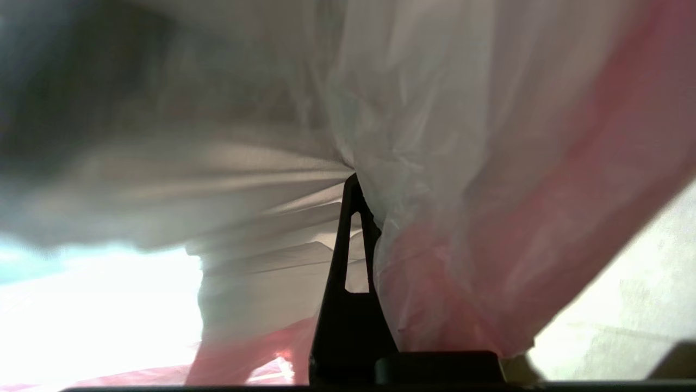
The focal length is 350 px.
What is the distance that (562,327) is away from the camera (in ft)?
1.312

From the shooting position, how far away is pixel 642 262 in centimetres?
34.8

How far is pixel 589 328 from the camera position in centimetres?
39.3

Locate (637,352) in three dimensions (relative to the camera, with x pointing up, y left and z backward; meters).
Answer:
(-0.180, -0.331, -0.401)

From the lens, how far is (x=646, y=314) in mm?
376

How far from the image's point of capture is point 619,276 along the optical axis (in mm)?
358

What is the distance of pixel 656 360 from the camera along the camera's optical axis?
404mm

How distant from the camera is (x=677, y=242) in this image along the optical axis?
33.6cm

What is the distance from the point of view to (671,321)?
1.234 feet

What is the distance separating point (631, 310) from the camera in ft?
1.231
